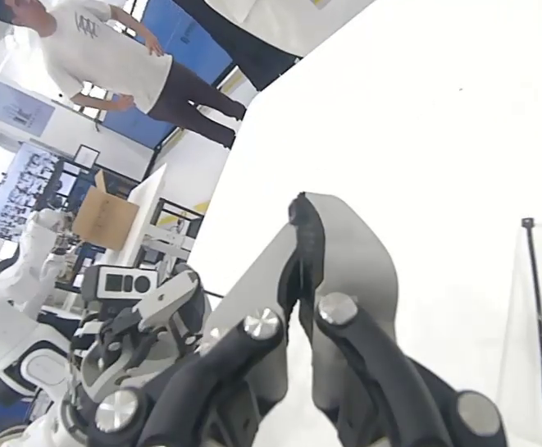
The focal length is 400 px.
From where the camera stands, is the point at [359, 186] or the point at [334, 239] closer?
Answer:
the point at [334, 239]
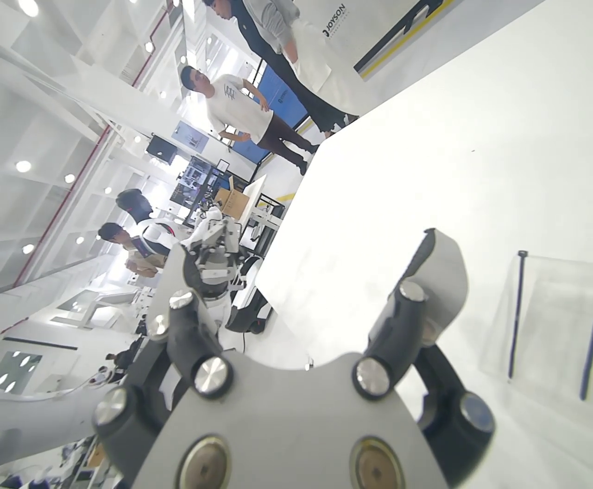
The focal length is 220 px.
From where the camera stands, is the point at [163, 298] or the point at [289, 134] closer?
Answer:
the point at [163, 298]
